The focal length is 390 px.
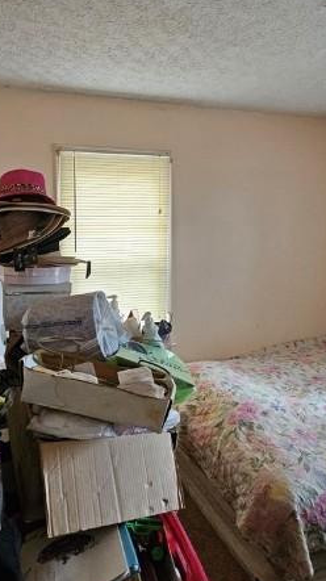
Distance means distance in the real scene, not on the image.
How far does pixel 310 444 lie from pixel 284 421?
0.23m

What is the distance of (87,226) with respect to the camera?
2667 millimetres

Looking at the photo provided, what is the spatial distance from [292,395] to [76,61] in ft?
7.56

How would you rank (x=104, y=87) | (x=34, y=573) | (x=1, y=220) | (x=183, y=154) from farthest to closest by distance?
(x=183, y=154) > (x=104, y=87) > (x=1, y=220) > (x=34, y=573)

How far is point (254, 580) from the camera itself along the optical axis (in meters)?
1.71

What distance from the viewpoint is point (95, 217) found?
8.80ft

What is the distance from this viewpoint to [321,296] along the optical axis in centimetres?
357

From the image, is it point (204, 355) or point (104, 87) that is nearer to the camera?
point (104, 87)

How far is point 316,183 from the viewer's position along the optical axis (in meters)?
3.39

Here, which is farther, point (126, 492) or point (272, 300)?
point (272, 300)

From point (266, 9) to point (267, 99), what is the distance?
1.23 meters

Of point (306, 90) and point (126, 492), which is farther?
point (306, 90)

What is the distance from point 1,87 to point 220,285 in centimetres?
205

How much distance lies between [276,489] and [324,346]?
2086mm

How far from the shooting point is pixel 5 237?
4.58 feet

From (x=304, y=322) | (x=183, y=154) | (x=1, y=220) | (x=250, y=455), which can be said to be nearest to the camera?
(x=1, y=220)

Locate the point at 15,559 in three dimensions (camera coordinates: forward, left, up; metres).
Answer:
(0.76, 0.29, -0.52)

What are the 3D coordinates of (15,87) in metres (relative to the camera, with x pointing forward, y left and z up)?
(2.34, 0.92, 1.26)

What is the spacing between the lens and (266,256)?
10.8 feet

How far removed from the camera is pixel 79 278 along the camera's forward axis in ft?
8.81

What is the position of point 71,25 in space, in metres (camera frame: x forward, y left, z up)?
(1.64, 0.39, 1.14)

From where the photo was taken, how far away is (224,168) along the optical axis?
9.89ft

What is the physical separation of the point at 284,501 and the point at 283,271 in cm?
211
